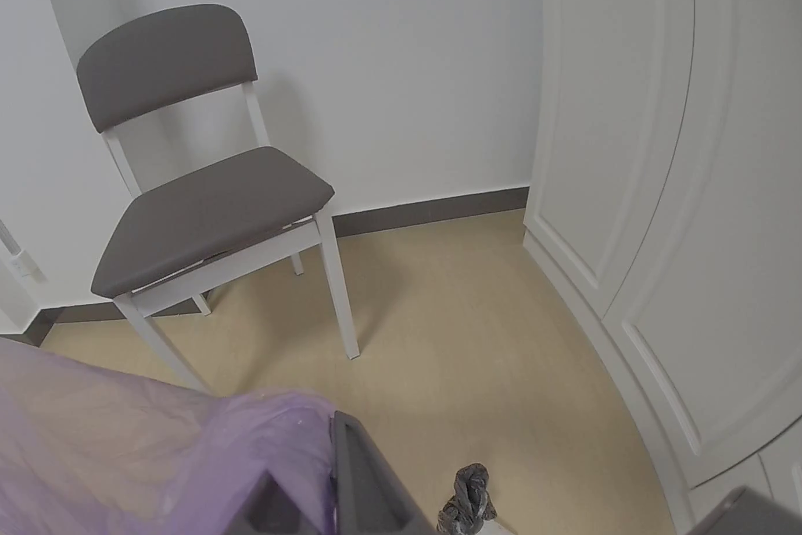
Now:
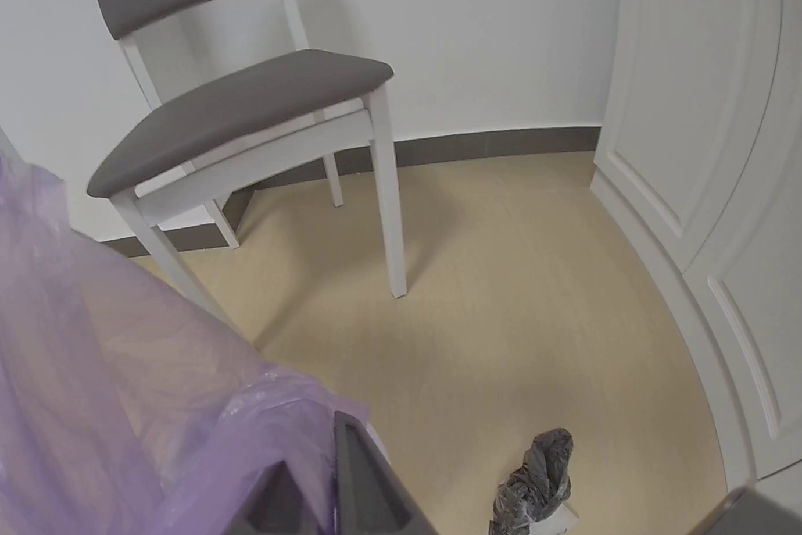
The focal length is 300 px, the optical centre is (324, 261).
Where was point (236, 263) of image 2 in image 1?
[209, 330]
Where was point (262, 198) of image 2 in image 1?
hidden
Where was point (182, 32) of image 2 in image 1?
[157, 118]
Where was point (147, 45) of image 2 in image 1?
[127, 135]
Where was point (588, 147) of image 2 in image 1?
[519, 206]
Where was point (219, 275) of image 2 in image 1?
[194, 341]
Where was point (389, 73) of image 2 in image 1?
[331, 193]
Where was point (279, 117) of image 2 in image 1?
[245, 237]
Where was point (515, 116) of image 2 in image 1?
[453, 184]
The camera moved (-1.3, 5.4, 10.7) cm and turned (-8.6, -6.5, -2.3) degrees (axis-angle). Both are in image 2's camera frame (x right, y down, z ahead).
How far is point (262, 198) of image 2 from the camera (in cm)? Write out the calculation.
Same point in image 1: hidden, so can't triangulate
Depth by eye ≈ 100.3 cm
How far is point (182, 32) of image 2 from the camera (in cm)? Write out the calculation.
Same point in image 1: (157, 118)
Lens distortion: too large to triangulate
Depth by eye ≈ 65.9 cm
